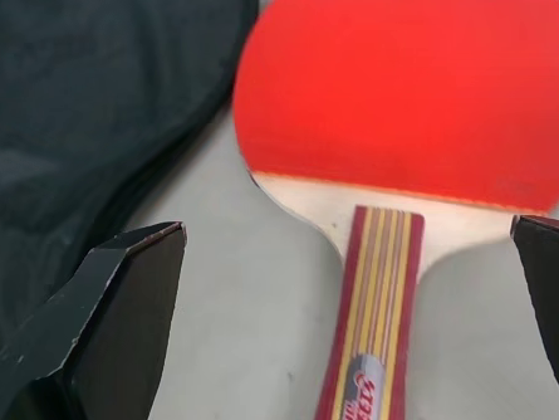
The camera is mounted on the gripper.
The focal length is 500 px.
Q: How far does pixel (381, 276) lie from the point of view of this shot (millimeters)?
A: Around 170 mm.
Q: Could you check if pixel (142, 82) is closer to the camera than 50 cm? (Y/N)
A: Y.
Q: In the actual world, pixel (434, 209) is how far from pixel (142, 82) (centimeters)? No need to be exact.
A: Around 14 cm.
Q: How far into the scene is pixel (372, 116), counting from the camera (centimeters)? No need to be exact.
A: Around 20 cm.
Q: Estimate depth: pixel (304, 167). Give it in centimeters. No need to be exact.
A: Around 20 cm.
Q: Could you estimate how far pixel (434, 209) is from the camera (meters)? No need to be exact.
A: Around 0.19 m.
